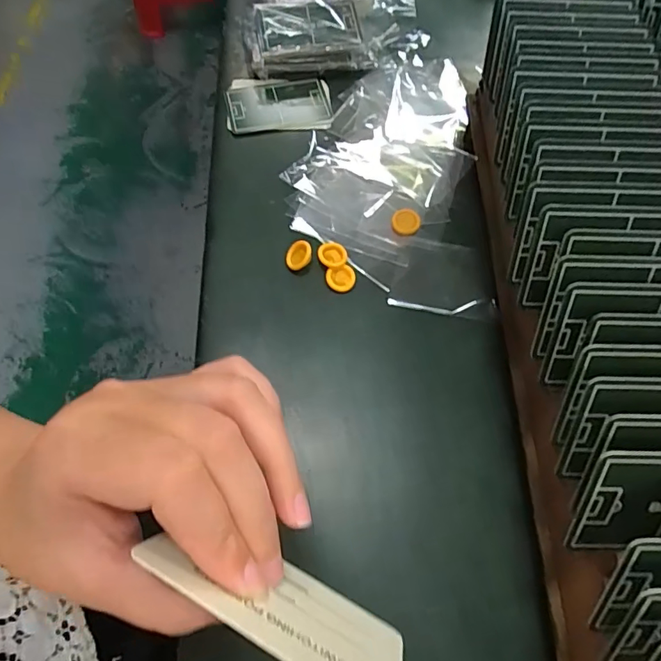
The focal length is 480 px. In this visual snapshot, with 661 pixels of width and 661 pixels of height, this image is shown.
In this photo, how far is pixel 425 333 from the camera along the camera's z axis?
31.9 centimetres

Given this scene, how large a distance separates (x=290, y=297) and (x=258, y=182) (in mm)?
103

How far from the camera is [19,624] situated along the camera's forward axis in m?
0.296

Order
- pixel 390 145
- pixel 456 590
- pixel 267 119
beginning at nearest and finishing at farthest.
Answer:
pixel 456 590
pixel 390 145
pixel 267 119

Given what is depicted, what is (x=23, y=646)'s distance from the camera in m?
0.292

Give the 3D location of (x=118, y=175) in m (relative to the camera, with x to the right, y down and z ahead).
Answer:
(-0.623, -0.454, 1.414)

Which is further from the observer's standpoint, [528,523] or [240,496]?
[528,523]

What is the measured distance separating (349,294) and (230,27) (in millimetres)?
306

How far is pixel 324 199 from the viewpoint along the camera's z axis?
36.3 centimetres

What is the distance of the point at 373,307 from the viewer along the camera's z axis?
32.7 cm

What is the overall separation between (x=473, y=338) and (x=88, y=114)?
1645 millimetres

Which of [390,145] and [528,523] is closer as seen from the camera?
[528,523]

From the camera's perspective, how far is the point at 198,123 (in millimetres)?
1509

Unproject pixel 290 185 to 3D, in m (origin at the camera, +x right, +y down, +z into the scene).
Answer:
(-0.030, -0.110, 0.365)

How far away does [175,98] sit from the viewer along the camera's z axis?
157.2cm

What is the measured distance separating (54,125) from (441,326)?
1.670 metres

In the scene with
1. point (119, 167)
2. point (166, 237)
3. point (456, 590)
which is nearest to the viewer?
point (456, 590)

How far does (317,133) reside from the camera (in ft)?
1.267

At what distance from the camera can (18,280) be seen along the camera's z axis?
1.224 meters

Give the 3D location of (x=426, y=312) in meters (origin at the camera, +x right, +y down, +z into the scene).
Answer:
(0.064, -0.012, 0.322)

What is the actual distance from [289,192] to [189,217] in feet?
3.320

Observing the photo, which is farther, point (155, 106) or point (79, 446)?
point (155, 106)

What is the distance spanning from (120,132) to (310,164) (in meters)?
1.401
